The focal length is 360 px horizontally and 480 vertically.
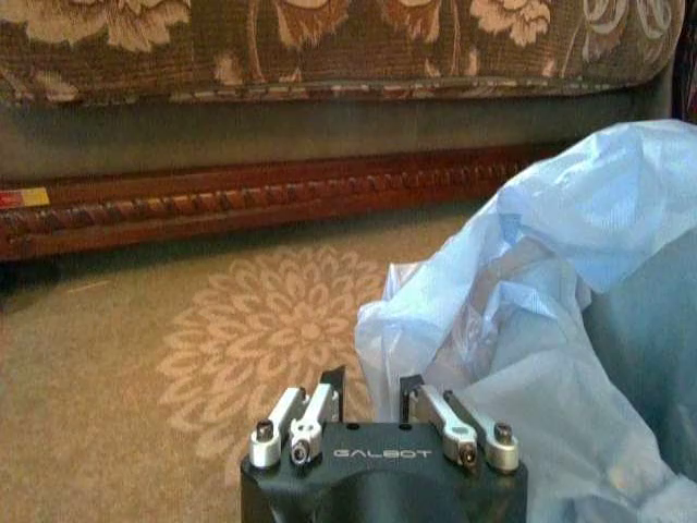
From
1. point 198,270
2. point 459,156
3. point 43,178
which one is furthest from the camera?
point 459,156

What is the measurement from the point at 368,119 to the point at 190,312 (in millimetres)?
403

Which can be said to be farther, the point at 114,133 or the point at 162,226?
the point at 162,226

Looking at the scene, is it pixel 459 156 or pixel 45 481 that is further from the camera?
pixel 459 156

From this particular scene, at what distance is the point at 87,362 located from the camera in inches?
19.58

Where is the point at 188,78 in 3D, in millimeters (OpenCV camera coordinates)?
(-212, -179, 454)

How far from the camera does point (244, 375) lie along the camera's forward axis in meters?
0.504

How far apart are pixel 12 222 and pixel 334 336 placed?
18.54 inches

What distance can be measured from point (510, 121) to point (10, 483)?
94.1 centimetres

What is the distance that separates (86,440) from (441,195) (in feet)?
2.231

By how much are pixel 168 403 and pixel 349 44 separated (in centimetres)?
44.8

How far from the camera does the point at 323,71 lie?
0.514 m

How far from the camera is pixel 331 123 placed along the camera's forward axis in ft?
2.079

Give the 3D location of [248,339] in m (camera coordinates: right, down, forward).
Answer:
(-0.163, 0.087, 0.552)

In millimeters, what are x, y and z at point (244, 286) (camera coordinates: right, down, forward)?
(-197, 28, 640)

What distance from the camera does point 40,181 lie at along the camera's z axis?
496mm

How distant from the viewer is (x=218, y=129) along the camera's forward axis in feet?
1.846

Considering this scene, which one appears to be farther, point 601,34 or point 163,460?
point 601,34

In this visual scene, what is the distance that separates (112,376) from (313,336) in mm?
281

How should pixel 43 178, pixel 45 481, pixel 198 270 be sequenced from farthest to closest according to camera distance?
1. pixel 198 270
2. pixel 43 178
3. pixel 45 481

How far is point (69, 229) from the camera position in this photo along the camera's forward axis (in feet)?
1.713

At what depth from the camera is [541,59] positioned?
654 mm

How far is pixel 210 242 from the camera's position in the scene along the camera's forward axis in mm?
722
